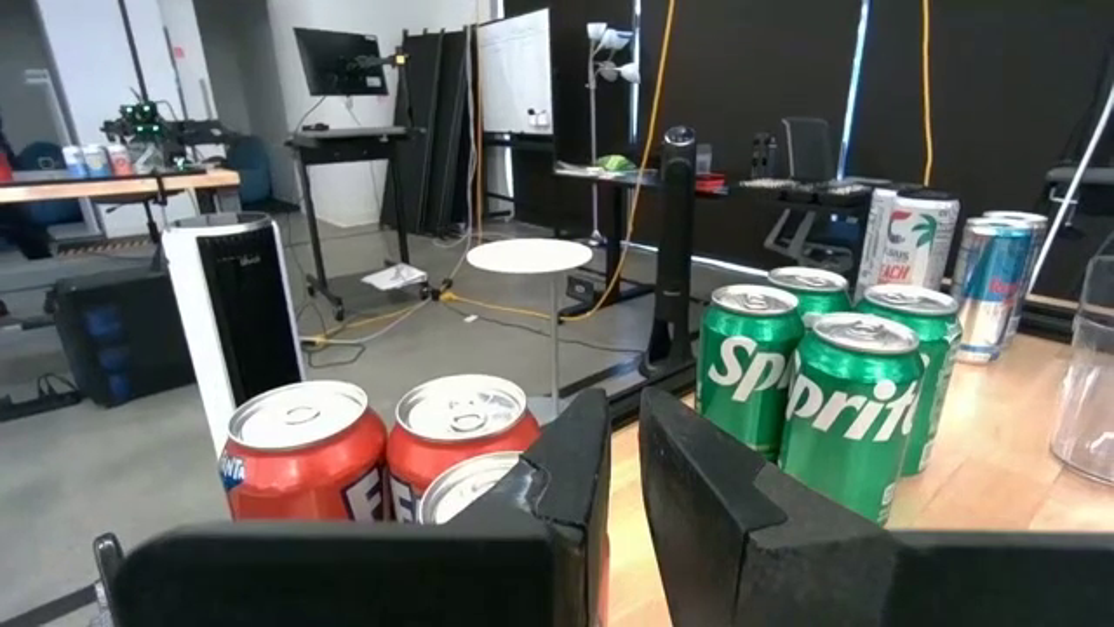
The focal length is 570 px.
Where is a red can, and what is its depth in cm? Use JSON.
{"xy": [307, 432], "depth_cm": 22.3}
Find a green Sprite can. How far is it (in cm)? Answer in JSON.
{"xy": [914, 305], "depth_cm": 35.1}
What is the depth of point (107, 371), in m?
2.325
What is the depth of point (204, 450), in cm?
203.7
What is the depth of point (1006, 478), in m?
0.378
